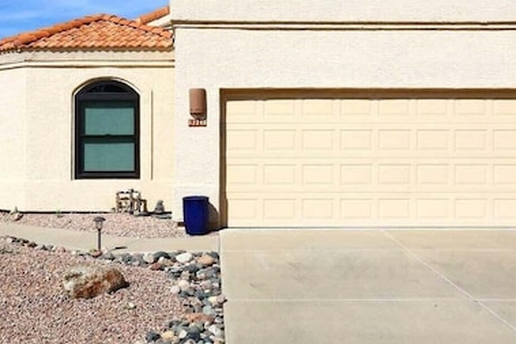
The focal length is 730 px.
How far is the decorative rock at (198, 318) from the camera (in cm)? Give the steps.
Endpoints: (183, 316), (214, 318)
Real size: about 30.0 cm
Size in pixels = sqrt((214 - 183)^2 + (318 - 316)^2) = 31 px
Depth = focal length * real size / size in pixels = 730 * 30.0 / 31 = 706.5 cm
